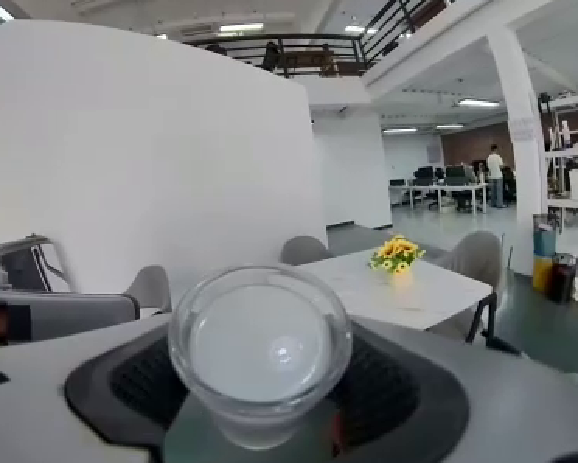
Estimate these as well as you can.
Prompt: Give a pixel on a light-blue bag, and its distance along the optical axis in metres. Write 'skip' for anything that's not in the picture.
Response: skip

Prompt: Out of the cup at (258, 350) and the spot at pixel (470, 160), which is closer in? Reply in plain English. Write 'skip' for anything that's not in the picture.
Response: In the comparison between the cup at (258, 350) and the spot at pixel (470, 160), the closer to the camera is the cup at (258, 350).

